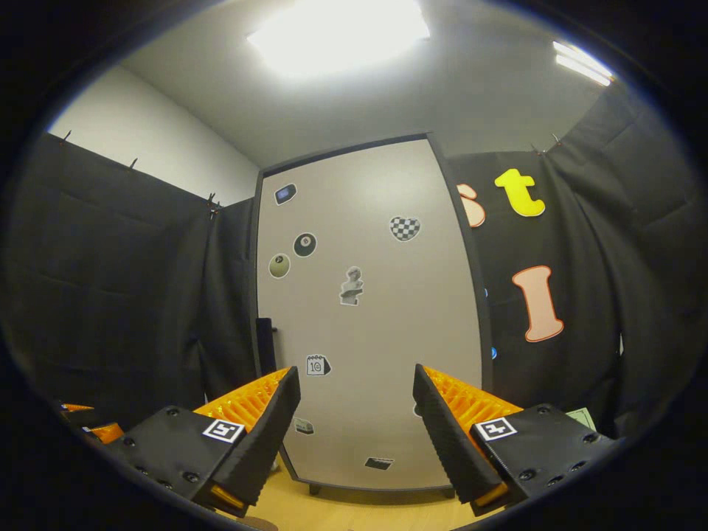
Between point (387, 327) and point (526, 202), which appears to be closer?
point (387, 327)

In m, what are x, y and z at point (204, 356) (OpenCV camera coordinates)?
(-0.778, 0.530, 0.963)

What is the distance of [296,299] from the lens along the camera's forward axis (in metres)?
0.386

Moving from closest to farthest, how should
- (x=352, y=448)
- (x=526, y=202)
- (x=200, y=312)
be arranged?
(x=352, y=448) < (x=526, y=202) < (x=200, y=312)

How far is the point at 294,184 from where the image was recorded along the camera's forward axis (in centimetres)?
45.4

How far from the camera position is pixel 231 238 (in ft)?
3.838

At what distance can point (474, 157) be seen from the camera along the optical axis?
93.0 cm

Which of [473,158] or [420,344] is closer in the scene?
[420,344]

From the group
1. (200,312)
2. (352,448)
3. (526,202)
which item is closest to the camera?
(352,448)

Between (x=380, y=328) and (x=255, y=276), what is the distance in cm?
25.4

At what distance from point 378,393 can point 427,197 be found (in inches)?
14.13

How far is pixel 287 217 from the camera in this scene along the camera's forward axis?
43.4cm

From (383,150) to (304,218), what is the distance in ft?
0.707

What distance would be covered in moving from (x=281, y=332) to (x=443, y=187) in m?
0.389

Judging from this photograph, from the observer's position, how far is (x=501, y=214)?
0.828m

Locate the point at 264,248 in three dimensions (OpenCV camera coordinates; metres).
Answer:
(-0.173, -0.039, 0.432)

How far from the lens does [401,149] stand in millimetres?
396

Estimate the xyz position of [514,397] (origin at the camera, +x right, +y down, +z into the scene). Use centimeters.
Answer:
(63.1, 58.1, 62.6)

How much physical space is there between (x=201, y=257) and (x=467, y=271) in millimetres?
1322

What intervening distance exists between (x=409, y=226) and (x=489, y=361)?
261 mm

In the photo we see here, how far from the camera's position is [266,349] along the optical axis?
1.126 feet

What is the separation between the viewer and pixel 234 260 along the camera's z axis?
3.689 feet
